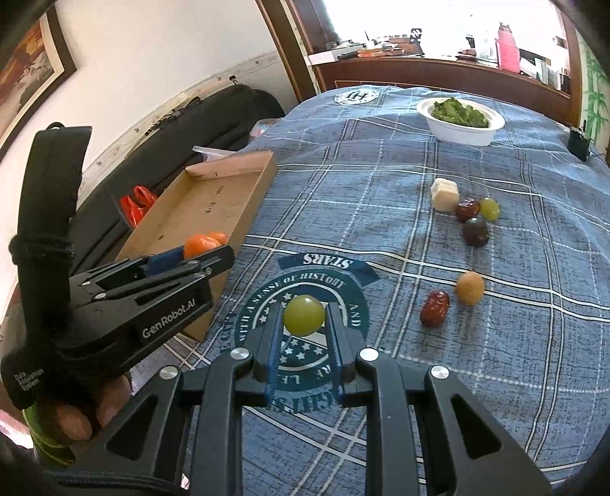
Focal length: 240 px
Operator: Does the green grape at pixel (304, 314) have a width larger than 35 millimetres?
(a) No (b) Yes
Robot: (a) No
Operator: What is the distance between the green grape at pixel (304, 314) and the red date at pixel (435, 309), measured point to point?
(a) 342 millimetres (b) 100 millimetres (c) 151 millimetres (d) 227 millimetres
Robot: (b) 100 millimetres
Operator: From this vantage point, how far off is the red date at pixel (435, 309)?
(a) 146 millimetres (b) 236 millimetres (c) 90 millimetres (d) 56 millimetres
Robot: (a) 146 millimetres
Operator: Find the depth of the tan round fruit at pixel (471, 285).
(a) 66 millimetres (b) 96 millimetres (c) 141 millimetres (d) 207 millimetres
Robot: (c) 141 millimetres
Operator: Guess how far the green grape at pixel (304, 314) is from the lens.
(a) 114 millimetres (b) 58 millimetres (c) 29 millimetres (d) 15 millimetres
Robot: (a) 114 millimetres
